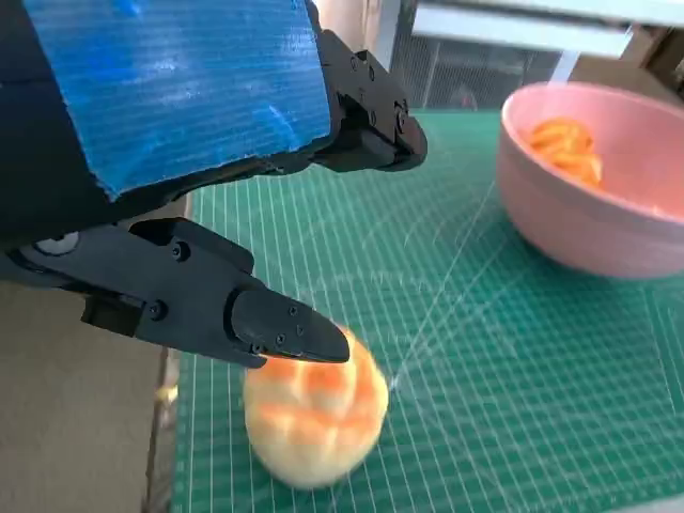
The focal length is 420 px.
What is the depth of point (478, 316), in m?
0.295
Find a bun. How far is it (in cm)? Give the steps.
Location: (315, 422)
Edge pixels: (250, 443), (386, 383)
Size in the image = sqrt((386 - 250)^2 + (443 - 383)^2) = 149 px
True size: about 6.8 cm
Depth = focal length * true size / size in the image = 420 * 6.8 / 149 = 19.2 cm
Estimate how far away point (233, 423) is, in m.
0.224
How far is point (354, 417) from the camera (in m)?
0.189
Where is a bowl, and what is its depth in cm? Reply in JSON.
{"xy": [599, 219], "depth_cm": 24.4}
